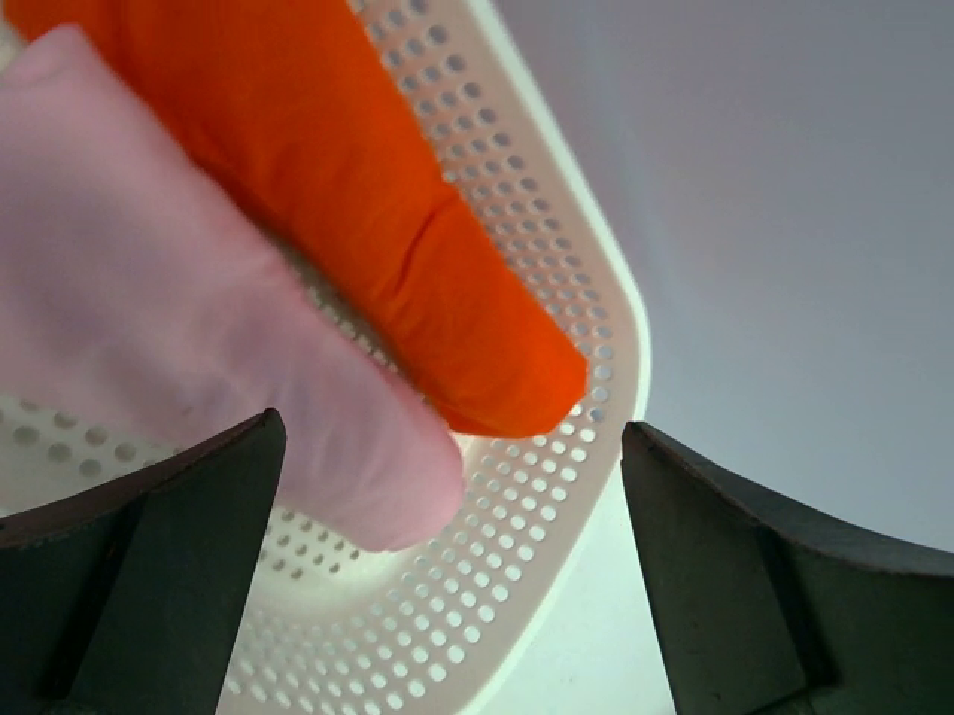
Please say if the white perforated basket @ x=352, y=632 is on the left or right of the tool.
left
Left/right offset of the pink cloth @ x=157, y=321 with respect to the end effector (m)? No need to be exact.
left 0.09 meters
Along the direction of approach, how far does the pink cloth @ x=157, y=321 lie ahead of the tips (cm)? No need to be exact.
4 centimeters
